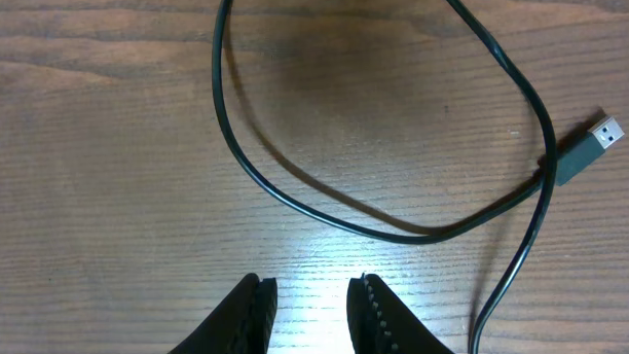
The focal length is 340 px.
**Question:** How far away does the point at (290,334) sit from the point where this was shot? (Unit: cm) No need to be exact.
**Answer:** 20

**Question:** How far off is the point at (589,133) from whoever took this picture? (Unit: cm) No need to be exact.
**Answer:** 17

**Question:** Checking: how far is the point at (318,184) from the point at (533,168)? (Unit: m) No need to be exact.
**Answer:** 0.12

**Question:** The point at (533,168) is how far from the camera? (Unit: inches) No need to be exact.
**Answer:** 7

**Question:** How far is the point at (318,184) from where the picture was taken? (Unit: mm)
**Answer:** 186

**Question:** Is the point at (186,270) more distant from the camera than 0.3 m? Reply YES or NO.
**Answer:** NO

